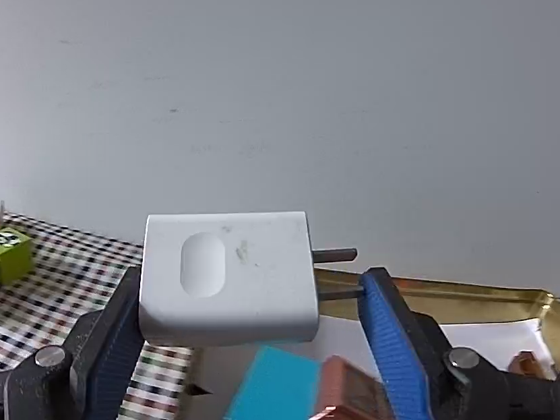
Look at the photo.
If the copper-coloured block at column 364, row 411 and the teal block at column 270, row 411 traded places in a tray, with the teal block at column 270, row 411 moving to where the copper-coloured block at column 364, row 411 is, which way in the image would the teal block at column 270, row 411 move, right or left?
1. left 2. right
2
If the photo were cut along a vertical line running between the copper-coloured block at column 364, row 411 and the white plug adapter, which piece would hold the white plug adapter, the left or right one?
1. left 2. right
1
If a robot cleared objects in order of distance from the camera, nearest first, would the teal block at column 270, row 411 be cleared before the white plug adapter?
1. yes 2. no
2
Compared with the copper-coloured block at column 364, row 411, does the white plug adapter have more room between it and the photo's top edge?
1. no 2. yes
1
